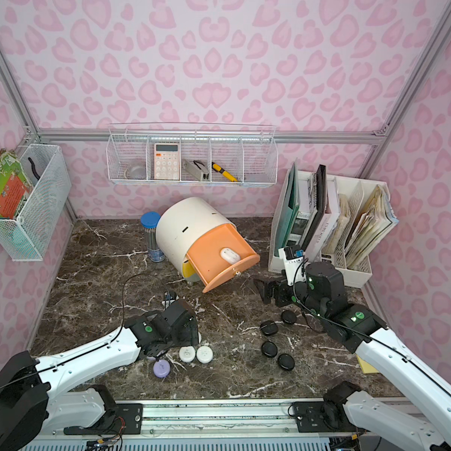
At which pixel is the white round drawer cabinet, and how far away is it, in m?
(181, 222), 0.931 m
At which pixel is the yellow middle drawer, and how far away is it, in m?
(188, 269), 0.874 m
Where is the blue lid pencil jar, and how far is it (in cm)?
(149, 220), 94.2 cm
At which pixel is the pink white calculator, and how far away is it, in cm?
(167, 165), 97.3 cm
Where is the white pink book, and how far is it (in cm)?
(324, 230), 92.3 cm
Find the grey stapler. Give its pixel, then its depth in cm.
(200, 174), 91.2 cm
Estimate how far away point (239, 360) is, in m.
0.848
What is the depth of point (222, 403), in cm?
78.0
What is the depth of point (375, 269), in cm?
107.1
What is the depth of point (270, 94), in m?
0.891
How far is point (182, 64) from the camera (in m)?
0.829
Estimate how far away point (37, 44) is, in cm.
77.8
